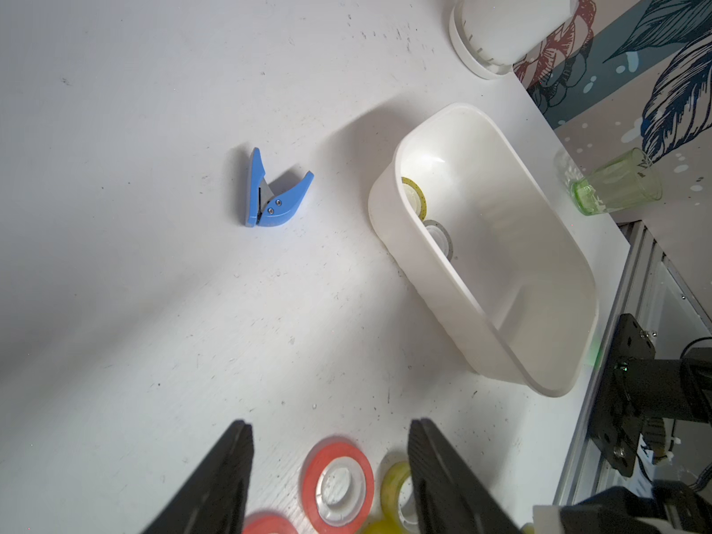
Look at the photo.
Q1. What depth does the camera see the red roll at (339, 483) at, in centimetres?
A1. 22.2 centimetres

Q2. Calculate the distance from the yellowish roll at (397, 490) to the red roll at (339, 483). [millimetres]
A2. 43 millimetres

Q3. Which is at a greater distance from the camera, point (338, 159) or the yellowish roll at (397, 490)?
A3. Point (338, 159)

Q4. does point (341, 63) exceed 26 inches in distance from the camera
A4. No

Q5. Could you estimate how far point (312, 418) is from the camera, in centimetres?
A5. 22.5 centimetres

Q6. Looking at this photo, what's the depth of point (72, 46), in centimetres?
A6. 20.0 centimetres

